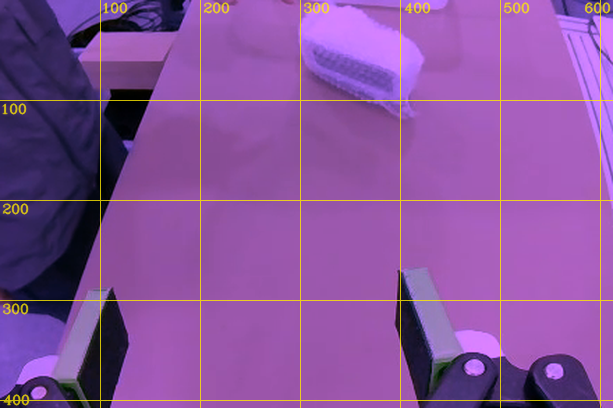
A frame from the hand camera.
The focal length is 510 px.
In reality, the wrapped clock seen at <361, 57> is 93 millimetres wide.
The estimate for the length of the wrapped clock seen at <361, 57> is 157 millimetres.
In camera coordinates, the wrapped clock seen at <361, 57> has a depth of 573 millimetres.
